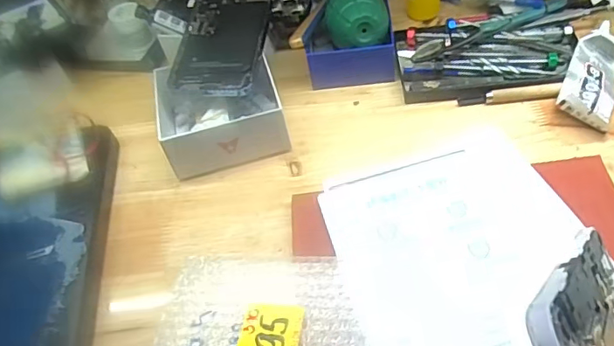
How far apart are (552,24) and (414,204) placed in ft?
0.838

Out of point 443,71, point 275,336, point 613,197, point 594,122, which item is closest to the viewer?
point 275,336

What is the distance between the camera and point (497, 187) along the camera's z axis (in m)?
0.364

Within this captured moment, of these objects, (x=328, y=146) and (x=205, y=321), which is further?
(x=328, y=146)

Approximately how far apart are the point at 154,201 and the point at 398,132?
0.712ft

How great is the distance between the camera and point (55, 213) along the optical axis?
15.69 inches

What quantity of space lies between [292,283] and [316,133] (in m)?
0.157

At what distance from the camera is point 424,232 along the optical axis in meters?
0.351

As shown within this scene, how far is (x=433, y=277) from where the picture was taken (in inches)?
12.89

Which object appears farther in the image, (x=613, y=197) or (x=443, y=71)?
(x=443, y=71)

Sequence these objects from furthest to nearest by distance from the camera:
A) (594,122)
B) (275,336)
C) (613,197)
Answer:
1. (594,122)
2. (613,197)
3. (275,336)

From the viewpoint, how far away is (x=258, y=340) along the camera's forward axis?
1.050ft

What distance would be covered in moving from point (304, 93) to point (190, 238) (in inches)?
7.03

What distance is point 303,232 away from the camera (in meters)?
0.374

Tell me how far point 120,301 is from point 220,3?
28.8 centimetres

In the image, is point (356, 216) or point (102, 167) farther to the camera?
point (102, 167)

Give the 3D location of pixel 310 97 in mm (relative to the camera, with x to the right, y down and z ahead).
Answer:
(4, -72, 482)

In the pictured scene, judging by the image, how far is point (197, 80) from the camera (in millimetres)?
443

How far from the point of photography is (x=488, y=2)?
19.95 inches

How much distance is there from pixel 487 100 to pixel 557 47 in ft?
0.305

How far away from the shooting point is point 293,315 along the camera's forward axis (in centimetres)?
32.6

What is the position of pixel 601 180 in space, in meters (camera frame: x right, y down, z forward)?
(0.226, 0.006, 0.363)

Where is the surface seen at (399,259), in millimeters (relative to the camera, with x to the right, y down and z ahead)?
(65, 60, 340)
